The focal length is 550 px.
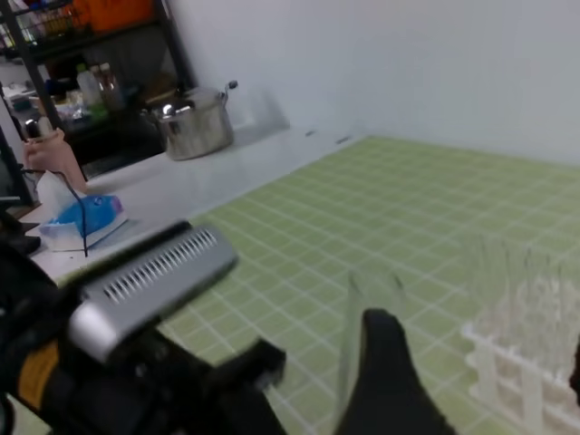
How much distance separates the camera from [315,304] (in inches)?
26.18

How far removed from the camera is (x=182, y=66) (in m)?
1.926

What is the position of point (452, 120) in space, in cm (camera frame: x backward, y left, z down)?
(-100.8, -31.4, -20.4)

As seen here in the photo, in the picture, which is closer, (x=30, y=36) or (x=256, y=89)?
(x=256, y=89)

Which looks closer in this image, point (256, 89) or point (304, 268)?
point (304, 268)

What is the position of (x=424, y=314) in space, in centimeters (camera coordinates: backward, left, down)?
(-59.5, -15.6, 8.7)

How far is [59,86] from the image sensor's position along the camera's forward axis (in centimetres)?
230.9

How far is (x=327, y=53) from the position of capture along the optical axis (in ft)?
4.050

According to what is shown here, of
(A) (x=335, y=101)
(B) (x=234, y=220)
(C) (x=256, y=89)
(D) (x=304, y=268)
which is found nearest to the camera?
(D) (x=304, y=268)

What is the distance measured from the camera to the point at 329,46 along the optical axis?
3.991 feet

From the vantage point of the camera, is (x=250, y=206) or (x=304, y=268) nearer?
(x=304, y=268)

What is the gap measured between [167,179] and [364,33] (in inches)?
22.84

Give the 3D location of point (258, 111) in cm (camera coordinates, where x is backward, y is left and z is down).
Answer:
(-163.0, 6.3, -36.1)

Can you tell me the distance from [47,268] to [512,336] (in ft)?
2.776

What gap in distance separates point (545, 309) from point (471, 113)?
585mm

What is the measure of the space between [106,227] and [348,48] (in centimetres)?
62.4

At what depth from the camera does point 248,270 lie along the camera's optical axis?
78.8 centimetres

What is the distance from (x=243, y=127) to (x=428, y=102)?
74.5 centimetres

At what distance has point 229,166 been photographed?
1330 millimetres

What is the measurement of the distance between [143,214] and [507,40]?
0.752 m

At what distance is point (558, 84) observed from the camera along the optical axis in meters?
0.802

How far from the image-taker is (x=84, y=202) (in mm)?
1126

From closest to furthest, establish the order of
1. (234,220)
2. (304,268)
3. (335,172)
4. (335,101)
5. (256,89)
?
(304,268) → (234,220) → (335,172) → (335,101) → (256,89)
